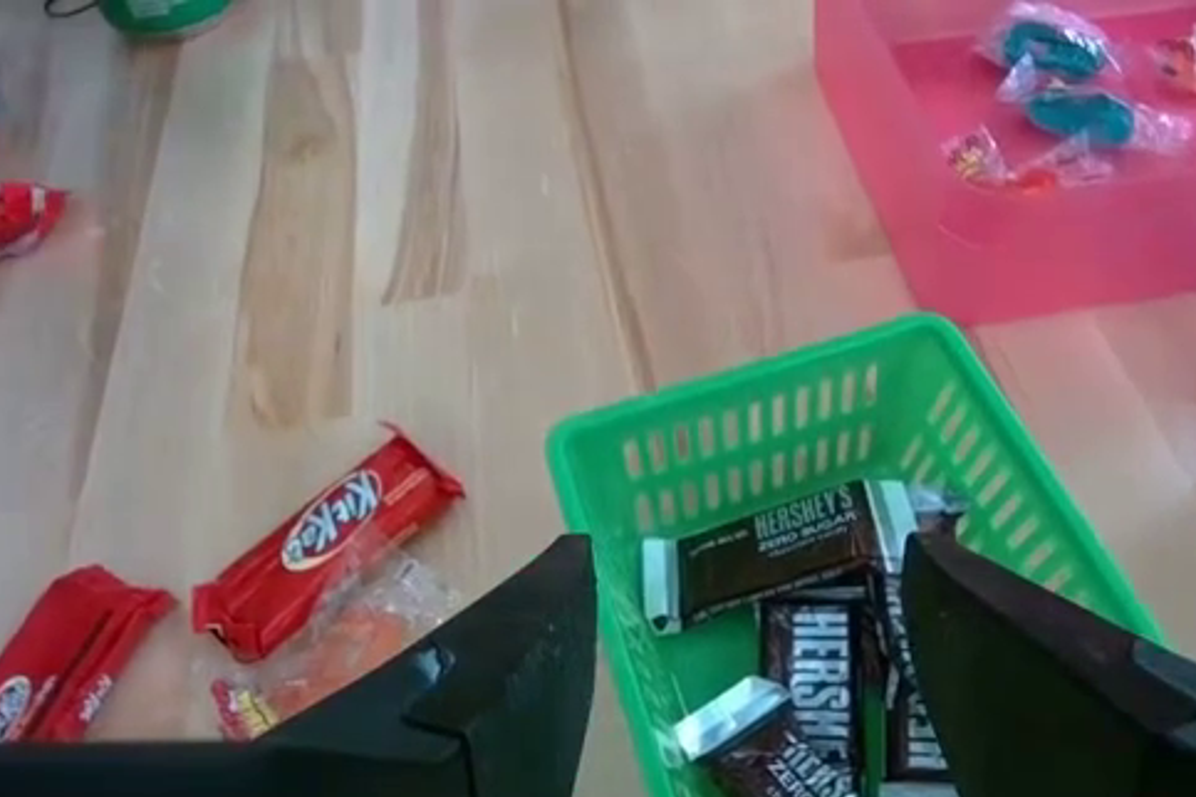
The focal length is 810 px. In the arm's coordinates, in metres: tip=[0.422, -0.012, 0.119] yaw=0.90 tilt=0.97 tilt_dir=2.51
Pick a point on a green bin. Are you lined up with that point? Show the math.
Green bin: pixel (652, 471)
Where the gripper would land if it went straight down: (761, 758)
Offset right in the image ≈ -0.027 m
Offset up in the image ≈ 0.072 m
Image right, in the arm's axes = (cos(yaw), sin(yaw)) = (cos(0.90), sin(0.90)) = (0.622, 0.783)
Image up, in the arm's axes = (-sin(yaw), cos(yaw)) = (-0.783, 0.622)
Move = offset right × image right + offset up × image up = -0.027 × (0.622, 0.783) + 0.072 × (-0.783, 0.622) = (-0.073, 0.024) m
Target = tip + move = (0.422, -0.012) + (-0.073, 0.024) = (0.349, 0.012) m
Length of the move = √((-0.073)² + 0.024²) = 0.077 m
Lined up (within 0.02 m)? 0.077 ≥ 0.02, so no
